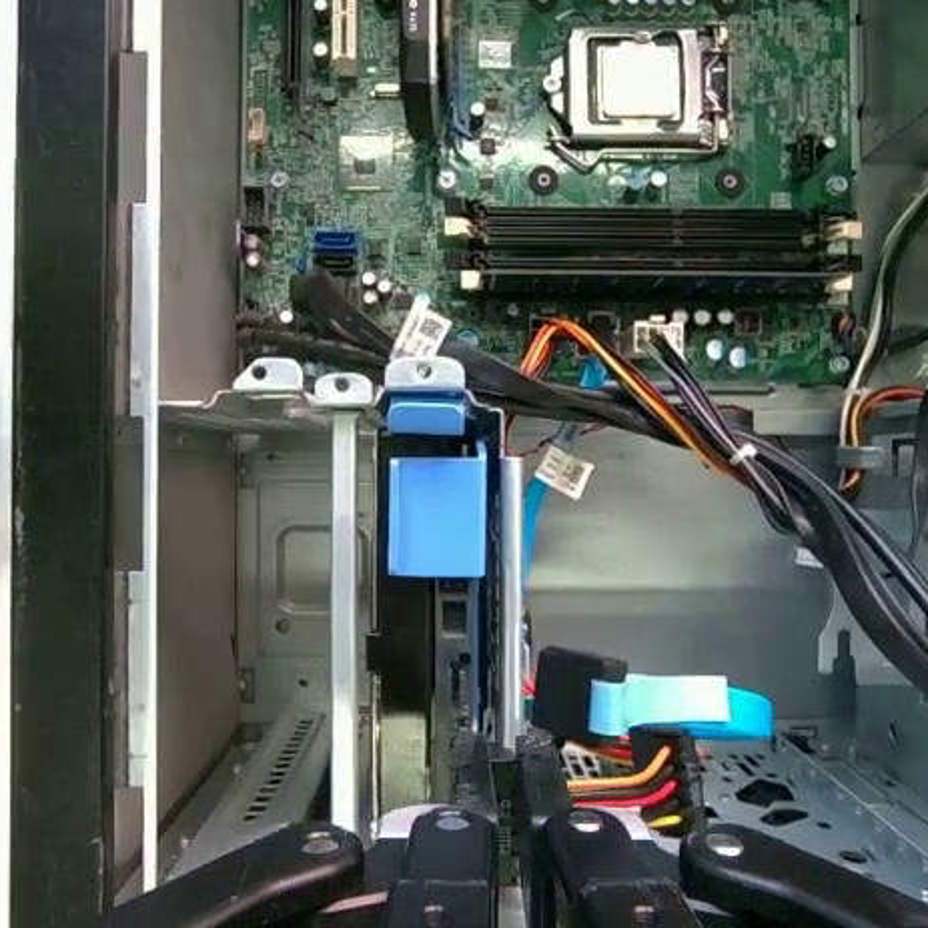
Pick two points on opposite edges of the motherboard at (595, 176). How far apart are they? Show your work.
Real size ≈ 24.5 cm
Opposite edges: (243, 176), (852, 176)
Apparent size = 852 - 243 = 609 px
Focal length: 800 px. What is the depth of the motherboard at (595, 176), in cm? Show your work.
Depth = focal length · real size / apparent size = 800 · 24.5 / 609 = 32.2 cm
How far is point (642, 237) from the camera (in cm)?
31.0
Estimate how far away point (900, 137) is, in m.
0.306
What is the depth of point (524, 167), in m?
0.315
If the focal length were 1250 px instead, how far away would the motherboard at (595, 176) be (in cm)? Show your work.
Depth = focal length · real size / apparent size = 1250 · 24.5 / 609 = 50.3 cm
